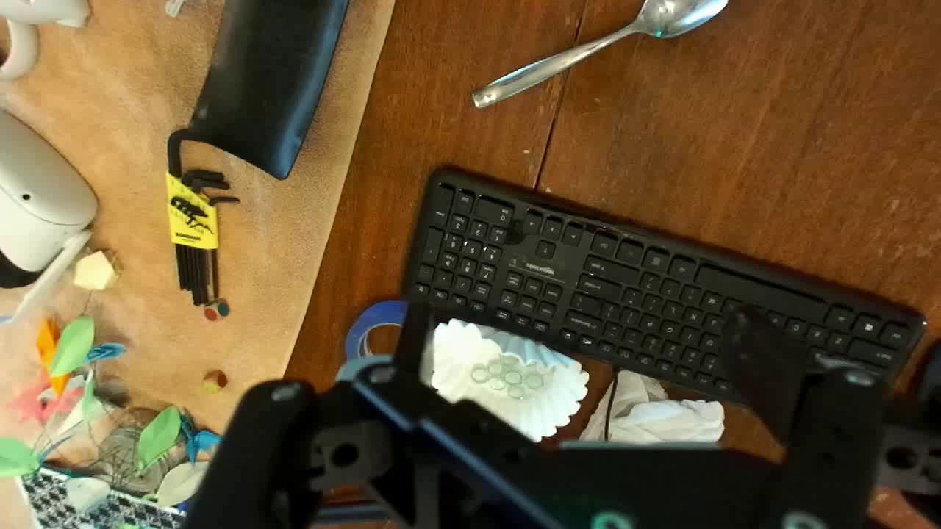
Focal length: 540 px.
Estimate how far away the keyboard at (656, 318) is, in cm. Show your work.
Physical span ≈ 13.5 cm
Edge pixels: (640, 372), (681, 239)
Span in pixels = √((681 − 640)² + (372 − 239)²) = 139 px
Distance = focal length × physical span / span in pixels = 540 × 13.5 / 139 = 52.4 cm
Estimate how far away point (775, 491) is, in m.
0.075
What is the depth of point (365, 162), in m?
0.510
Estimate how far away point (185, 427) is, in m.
0.682
